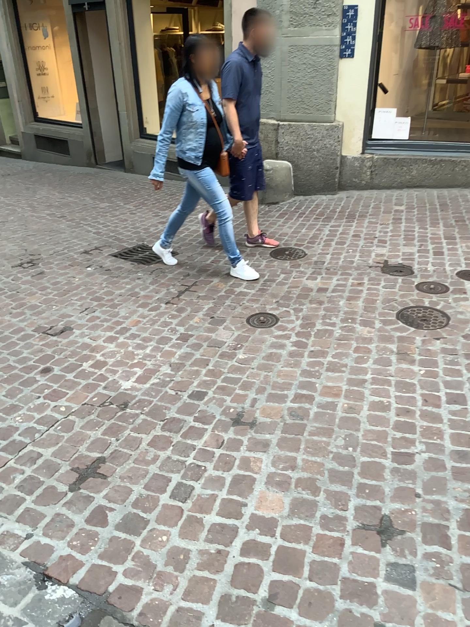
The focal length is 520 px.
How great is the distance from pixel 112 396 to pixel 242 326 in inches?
36.7

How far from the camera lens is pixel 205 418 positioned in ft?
7.68

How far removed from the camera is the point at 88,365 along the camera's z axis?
2803 millimetres

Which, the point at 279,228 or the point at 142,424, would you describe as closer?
the point at 142,424

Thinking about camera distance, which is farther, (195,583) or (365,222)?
(365,222)

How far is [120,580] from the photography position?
1625 mm

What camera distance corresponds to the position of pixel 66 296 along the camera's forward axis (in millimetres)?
3688

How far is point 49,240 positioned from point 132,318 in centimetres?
207

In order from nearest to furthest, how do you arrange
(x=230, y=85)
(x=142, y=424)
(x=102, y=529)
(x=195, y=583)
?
(x=195, y=583) < (x=102, y=529) < (x=142, y=424) < (x=230, y=85)

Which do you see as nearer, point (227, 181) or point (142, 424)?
point (142, 424)

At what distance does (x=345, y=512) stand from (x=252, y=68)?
321 cm

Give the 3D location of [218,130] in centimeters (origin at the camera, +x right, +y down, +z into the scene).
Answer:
(-12, -126, 374)

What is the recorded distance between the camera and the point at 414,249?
406 cm

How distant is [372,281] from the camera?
3561 mm

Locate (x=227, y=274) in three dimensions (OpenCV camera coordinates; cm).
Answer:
(-5, -24, 391)

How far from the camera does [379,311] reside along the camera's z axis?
10.4 feet

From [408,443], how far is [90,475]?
4.15 ft

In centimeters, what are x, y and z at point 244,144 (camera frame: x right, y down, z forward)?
(8, -123, 398)

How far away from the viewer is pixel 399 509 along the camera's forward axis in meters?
1.80

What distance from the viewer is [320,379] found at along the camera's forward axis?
8.36ft

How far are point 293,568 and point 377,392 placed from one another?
40.2 inches

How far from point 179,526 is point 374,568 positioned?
2.13 feet

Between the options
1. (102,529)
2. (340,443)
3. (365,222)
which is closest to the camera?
(102,529)
